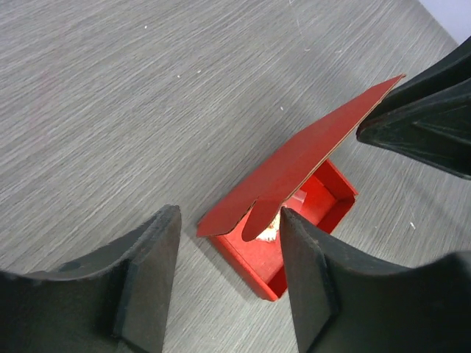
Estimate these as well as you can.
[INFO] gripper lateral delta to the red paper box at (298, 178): 3.2 centimeters right.
